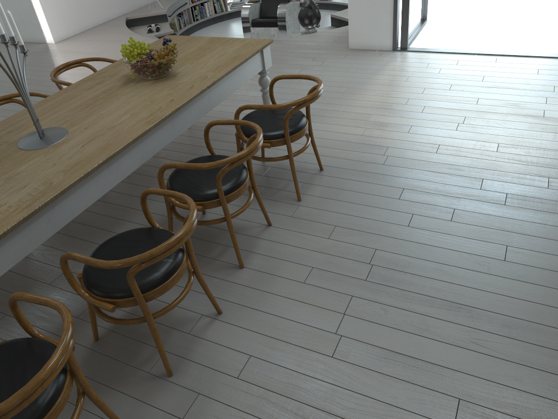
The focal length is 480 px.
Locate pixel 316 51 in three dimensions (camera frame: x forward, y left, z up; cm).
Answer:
(579, -45, 172)

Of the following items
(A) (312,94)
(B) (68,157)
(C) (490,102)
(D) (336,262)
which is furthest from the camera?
(C) (490,102)

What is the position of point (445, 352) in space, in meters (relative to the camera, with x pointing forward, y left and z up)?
(2.19, -0.75, -0.71)

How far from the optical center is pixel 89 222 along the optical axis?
334 centimetres

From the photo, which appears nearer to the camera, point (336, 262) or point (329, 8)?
point (336, 262)

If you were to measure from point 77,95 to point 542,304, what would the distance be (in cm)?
296

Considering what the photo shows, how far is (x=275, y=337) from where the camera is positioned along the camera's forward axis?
2358 millimetres

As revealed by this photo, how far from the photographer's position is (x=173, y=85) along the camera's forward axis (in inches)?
122

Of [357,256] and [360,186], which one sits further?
[360,186]

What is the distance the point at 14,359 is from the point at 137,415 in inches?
23.1

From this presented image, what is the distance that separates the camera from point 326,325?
2.39 meters

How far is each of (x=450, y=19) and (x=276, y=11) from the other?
10.9 ft

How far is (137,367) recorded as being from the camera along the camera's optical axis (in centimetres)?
230

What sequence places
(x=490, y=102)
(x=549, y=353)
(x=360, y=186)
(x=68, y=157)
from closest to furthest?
1. (x=549, y=353)
2. (x=68, y=157)
3. (x=360, y=186)
4. (x=490, y=102)

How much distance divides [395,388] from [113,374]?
1.30 meters

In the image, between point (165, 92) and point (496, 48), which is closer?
point (165, 92)

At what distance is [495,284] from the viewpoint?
2.49 m

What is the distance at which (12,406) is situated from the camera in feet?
4.49

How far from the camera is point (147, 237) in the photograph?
2.32m

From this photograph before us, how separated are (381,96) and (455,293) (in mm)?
2525

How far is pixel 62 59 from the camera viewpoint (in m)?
6.64

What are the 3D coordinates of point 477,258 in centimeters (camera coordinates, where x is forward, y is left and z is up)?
(266, -109, -35)

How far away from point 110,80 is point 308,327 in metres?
2.15
